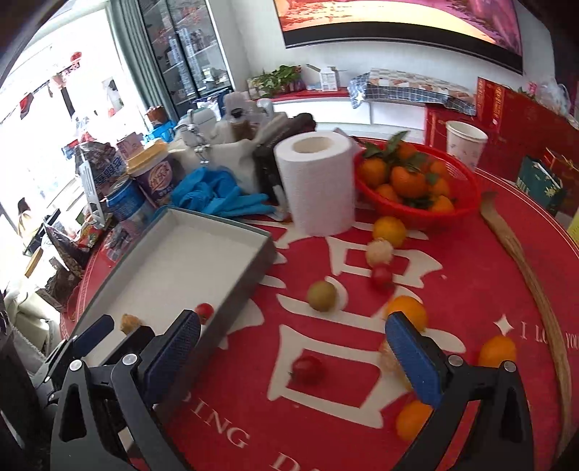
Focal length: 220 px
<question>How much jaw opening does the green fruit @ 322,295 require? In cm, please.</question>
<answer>2.8 cm</answer>
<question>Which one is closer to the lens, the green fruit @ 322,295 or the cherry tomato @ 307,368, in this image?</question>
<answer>The cherry tomato is in front.</answer>
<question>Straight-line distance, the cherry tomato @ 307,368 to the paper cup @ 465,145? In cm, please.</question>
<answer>The distance is about 35.7 cm.</answer>
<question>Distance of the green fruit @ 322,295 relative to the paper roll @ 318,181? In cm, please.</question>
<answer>Estimated: 10.5 cm.</answer>
